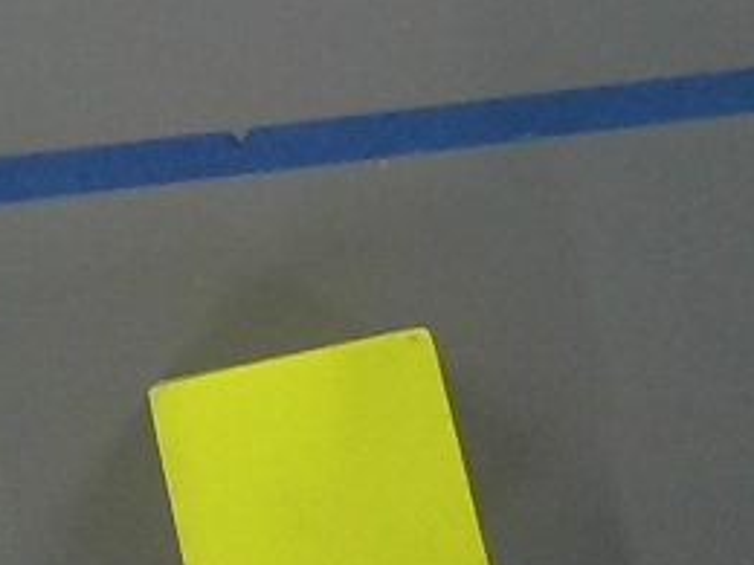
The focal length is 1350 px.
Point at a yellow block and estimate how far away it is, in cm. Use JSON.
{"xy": [314, 467], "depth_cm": 20.0}
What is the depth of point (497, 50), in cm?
25.1
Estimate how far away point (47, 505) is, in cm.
23.8
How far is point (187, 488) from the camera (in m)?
0.20
